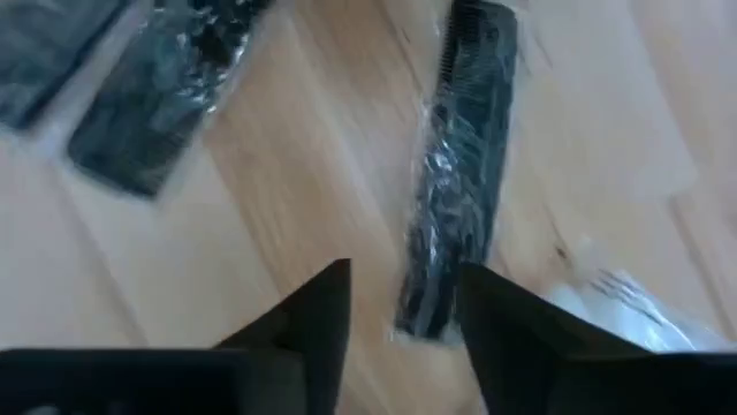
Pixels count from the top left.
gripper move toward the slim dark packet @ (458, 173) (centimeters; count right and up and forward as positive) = (2.0, 2.2, 2.8)
